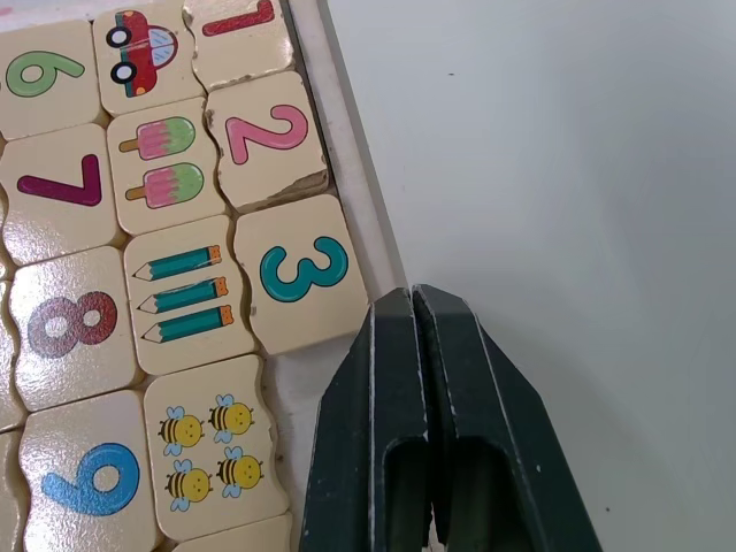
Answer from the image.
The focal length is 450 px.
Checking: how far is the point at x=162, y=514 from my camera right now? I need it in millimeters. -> 97 millimeters
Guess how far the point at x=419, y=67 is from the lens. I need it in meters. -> 0.127 meters
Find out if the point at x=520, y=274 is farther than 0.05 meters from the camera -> Yes
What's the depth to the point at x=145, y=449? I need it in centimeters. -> 10.1 centimeters
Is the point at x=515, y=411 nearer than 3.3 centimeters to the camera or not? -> No
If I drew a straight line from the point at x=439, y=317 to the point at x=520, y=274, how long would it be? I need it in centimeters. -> 3.7 centimeters
